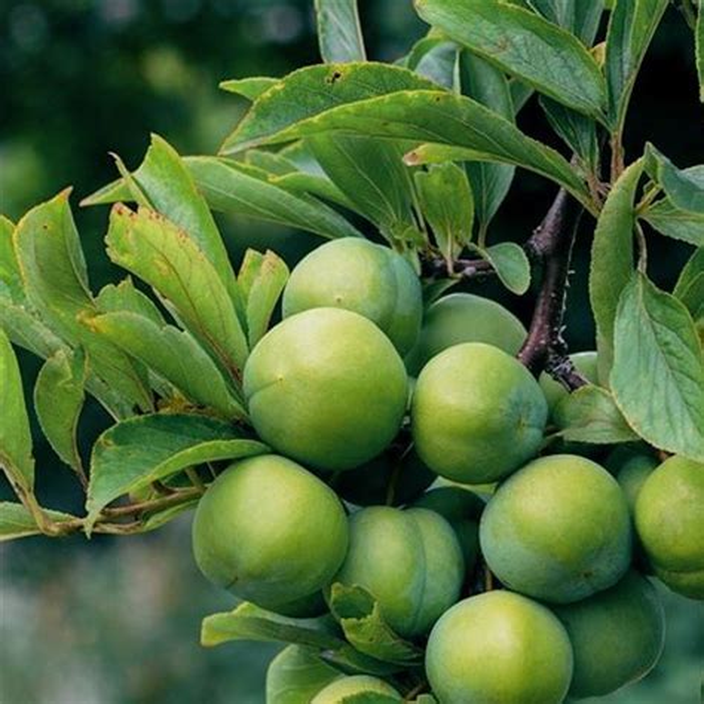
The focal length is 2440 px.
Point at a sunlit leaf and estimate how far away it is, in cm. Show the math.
Location: (614, 260)
Endpoints: (599, 376), (634, 162)
Apparent span = sqrt((634 - 599)**2 + (376 - 162)**2) = 217 px
Actual span ~ 5.0 cm
Distance = focal length * actual span / apparent span = 2440 * 5.0 / 217 = 56.2 cm
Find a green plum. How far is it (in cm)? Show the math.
Location: (326, 389)
Endpoints: (257, 345), (395, 434)
Apparent span = sqrt((395 - 257)**2 + (434 - 345)**2) = 164 px
Actual span ~ 3.8 cm
Distance = focal length * actual span / apparent span = 2440 * 3.8 / 164 = 56.5 cm
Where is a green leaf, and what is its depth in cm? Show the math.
Location: (443, 129)
Endpoints: (271, 135), (582, 183)
Apparent span = sqrt((582 - 271)**2 + (183 - 135)**2) = 315 px
Actual span ~ 7.3 cm
Distance = focal length * actual span / apparent span = 2440 * 7.3 / 315 = 56.5 cm
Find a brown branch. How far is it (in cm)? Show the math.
Location: (553, 293)
Endpoints: (550, 373), (560, 189)
Apparent span = sqrt((560 - 550)**2 + (373 - 189)**2) = 184 px
Actual span ~ 4.5 cm
Distance = focal length * actual span / apparent span = 2440 * 4.5 / 184 = 59.7 cm
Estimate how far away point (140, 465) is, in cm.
55.0
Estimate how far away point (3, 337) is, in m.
0.573
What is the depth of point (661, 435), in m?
0.540
